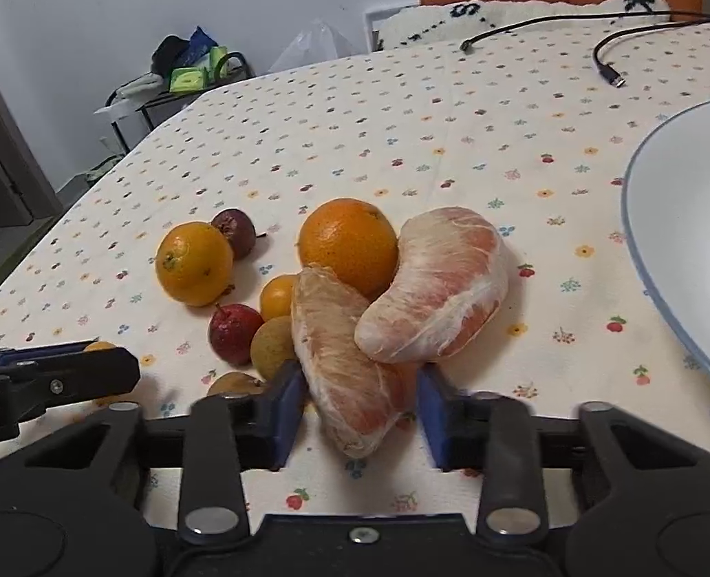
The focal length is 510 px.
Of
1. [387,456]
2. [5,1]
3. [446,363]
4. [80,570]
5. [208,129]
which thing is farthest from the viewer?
[5,1]

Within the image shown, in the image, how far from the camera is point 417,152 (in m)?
0.30

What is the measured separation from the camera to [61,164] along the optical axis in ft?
8.10

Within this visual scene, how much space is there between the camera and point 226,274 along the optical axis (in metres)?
0.24

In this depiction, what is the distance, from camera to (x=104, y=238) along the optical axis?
341 mm

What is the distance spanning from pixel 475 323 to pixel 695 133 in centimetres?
13.3

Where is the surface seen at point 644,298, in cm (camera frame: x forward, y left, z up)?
(17.0, -10.8, -0.5)

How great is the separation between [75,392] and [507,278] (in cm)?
16.2

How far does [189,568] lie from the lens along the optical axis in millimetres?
51

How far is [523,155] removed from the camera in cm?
26.3

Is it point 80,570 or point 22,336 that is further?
point 22,336

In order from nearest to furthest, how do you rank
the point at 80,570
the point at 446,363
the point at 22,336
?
the point at 80,570 → the point at 446,363 → the point at 22,336

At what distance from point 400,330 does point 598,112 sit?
210mm

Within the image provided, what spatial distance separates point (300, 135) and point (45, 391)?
276 mm

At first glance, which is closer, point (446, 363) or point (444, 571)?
point (444, 571)

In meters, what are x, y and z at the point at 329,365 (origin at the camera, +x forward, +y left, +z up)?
(0.156, 0.008, -0.023)

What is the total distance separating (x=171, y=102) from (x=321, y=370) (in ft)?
6.40

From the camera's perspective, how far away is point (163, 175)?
39.6 centimetres

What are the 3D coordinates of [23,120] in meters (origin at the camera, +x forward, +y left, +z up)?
(2.209, 1.779, 0.857)

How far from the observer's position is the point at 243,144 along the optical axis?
0.39 meters

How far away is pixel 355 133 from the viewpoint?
0.35 m

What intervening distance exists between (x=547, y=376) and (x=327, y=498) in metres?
0.08
